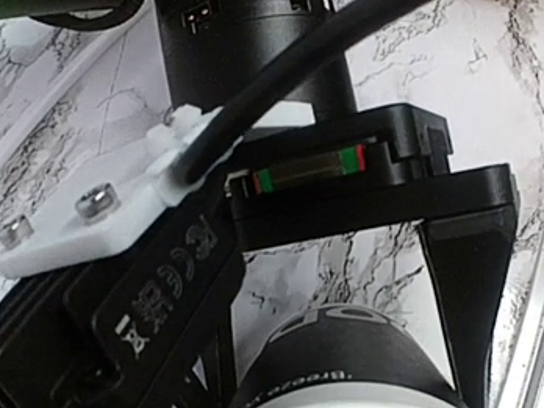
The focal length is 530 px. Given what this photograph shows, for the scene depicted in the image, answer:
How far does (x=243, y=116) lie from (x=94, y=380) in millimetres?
46

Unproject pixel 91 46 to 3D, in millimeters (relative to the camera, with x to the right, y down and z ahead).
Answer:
(-112, -98, 306)

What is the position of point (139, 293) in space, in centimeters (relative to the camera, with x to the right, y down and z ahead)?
(-2.1, 1.3, 7.9)

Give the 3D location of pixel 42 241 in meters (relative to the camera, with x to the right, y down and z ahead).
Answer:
(-0.039, 0.005, 0.084)

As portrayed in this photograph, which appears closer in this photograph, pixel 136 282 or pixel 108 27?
pixel 136 282

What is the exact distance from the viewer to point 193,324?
0.288ft

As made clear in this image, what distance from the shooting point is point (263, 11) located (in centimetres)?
14.2

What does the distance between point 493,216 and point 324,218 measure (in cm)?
4.0

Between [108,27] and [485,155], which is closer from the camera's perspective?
[108,27]

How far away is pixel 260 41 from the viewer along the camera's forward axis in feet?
0.468

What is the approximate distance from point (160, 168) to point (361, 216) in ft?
0.184

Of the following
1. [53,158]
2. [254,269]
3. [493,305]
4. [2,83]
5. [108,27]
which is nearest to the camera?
[493,305]

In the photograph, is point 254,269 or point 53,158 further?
point 53,158

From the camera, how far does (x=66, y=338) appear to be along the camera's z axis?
0.075m

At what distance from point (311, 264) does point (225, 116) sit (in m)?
0.160

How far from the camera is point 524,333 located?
0.218 metres

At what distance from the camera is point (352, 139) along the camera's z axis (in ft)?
0.401

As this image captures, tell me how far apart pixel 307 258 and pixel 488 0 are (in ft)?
0.793

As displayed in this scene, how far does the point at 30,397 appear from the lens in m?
0.069

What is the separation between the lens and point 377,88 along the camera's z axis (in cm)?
28.8

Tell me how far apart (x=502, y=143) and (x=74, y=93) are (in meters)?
0.242

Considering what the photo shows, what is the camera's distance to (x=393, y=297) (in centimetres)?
22.6

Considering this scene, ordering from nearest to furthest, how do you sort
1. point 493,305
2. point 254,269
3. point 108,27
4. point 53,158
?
point 493,305 → point 108,27 → point 254,269 → point 53,158
